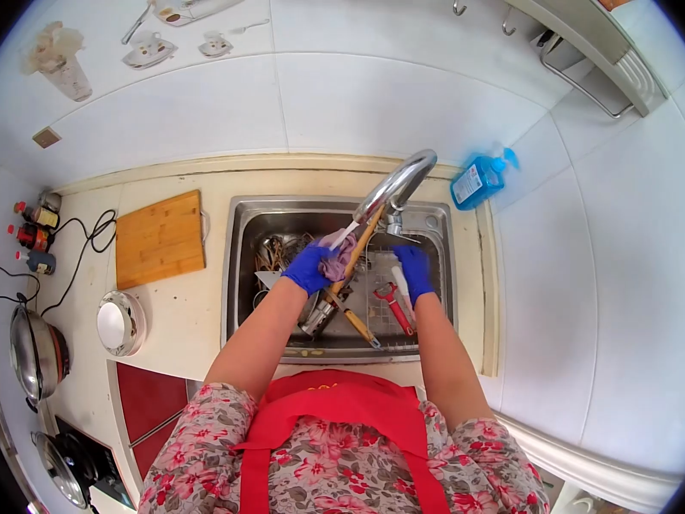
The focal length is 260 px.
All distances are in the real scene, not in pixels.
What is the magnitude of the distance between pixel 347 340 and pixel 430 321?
1.239 ft

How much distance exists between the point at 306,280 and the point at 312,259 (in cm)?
4.0

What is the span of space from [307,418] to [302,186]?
58.7 centimetres

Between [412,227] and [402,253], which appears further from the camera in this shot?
[412,227]

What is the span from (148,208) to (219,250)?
303 millimetres

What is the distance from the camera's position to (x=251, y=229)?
72.9 cm

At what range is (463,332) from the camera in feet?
2.153

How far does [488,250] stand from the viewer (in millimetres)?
670

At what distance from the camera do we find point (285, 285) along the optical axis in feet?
1.387

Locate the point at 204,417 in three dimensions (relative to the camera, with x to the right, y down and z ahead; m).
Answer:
(-0.153, 0.176, 0.221)

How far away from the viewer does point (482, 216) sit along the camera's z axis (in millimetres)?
710

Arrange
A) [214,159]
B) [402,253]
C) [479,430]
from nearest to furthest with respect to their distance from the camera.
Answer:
[479,430]
[402,253]
[214,159]

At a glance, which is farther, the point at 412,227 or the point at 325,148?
the point at 412,227

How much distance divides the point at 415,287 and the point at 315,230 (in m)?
0.436

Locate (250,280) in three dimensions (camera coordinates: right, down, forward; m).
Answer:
(-0.266, 0.066, 0.729)

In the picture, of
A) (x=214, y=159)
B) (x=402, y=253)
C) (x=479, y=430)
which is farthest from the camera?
(x=214, y=159)

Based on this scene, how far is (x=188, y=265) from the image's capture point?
2.007 feet

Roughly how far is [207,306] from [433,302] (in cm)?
53.2

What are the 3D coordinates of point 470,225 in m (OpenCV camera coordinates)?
(0.381, -0.093, 0.715)

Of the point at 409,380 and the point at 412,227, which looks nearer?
the point at 409,380

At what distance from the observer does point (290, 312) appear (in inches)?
15.91

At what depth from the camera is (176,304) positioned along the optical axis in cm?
59.7

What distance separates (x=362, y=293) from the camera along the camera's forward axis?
2.781 ft
